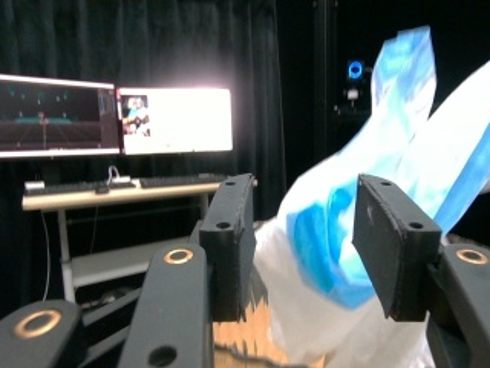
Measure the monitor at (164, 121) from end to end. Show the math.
True size ~ 56.8 cm
Opposite edges: (120, 121), (230, 121)
Size in the image = 230 - 120 = 110 px
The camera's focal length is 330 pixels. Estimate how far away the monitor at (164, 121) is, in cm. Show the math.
Depth = focal length * true size / size in the image = 330 * 56.8 / 110 = 170.4 cm
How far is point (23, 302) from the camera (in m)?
1.621
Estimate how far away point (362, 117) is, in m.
1.414
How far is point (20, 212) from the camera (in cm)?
162.9
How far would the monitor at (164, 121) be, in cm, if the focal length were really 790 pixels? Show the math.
Depth = focal length * true size / size in the image = 790 * 56.8 / 110 = 407.9 cm
